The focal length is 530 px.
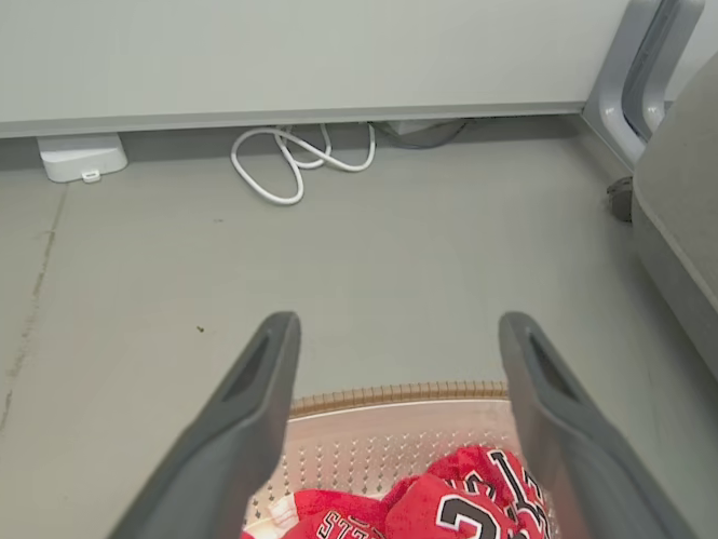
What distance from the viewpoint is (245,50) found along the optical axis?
0.626m

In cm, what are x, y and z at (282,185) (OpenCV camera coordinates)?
(-9.8, -11.1, 71.6)

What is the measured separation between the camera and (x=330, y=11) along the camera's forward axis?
610mm

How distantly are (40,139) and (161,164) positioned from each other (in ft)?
0.448

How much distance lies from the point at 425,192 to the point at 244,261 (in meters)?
0.263

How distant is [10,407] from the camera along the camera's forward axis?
0.495 m

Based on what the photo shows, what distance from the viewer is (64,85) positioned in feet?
2.037

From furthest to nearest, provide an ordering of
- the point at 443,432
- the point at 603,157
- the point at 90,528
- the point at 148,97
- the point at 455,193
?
the point at 603,157
the point at 455,193
the point at 148,97
the point at 90,528
the point at 443,432

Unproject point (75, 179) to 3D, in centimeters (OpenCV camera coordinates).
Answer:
(-35.1, -11.1, 69.7)

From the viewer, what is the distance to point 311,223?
673 mm

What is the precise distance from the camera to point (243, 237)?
648 millimetres

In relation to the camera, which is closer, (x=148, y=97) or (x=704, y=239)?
(x=704, y=239)

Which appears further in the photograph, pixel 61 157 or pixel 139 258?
pixel 61 157

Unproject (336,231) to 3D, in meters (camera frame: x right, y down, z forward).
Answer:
(-0.026, -0.047, 0.665)

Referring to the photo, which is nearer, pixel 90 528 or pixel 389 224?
pixel 90 528

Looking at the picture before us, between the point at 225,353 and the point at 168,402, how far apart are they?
0.068 m

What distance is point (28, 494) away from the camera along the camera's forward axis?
1.463ft

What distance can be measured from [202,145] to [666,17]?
66.4 cm

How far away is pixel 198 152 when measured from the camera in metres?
0.747

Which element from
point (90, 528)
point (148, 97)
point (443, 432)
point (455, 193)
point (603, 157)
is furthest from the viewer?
point (603, 157)

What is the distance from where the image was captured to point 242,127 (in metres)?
0.783

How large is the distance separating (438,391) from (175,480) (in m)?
0.293

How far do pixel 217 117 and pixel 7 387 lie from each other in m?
0.376
